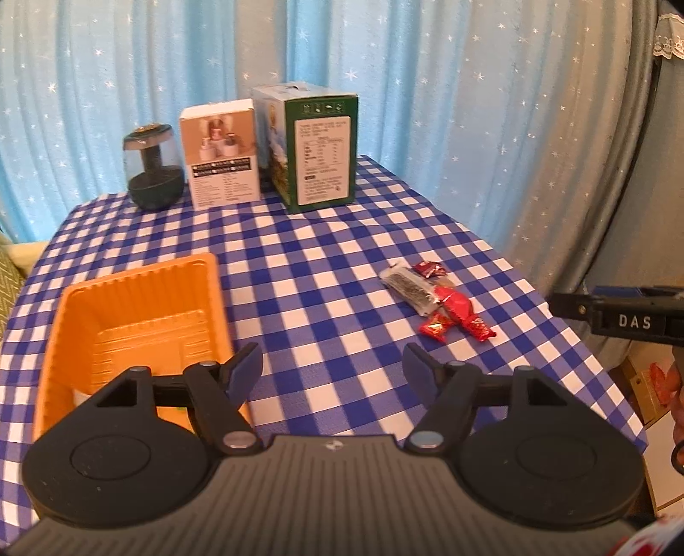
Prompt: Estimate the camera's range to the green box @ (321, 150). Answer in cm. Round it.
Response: Approximately 50 cm

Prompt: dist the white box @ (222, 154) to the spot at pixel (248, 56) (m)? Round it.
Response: Approximately 0.28 m

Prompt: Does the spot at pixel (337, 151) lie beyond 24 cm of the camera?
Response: Yes

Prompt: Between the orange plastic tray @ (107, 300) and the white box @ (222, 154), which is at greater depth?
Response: The white box

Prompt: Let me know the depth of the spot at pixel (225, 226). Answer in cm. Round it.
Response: Approximately 52 cm

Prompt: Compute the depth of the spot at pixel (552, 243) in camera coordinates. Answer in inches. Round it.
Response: Approximately 41 in

